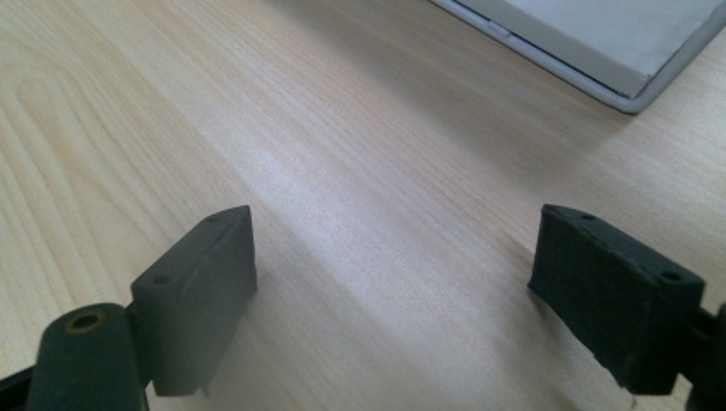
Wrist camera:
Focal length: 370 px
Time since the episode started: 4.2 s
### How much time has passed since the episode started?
4.2 s

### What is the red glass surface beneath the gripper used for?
The surface isn't red glass; it is light-coloured with a wood grain pattern.

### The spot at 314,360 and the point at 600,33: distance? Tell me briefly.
Roughly 14.2 cm.

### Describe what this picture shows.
Two dark gripper fingers are held open over a pale wood-grain surface, with the corner of a grey, flat-looking object at the top right.

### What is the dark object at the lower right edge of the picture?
A black gripper finger

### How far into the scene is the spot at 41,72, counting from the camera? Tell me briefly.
I'd say 14.4 cm.

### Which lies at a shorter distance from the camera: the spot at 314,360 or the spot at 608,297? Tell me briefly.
The spot at 608,297, by the look of it.

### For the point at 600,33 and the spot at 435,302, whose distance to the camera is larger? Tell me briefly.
Farther: the point at 600,33

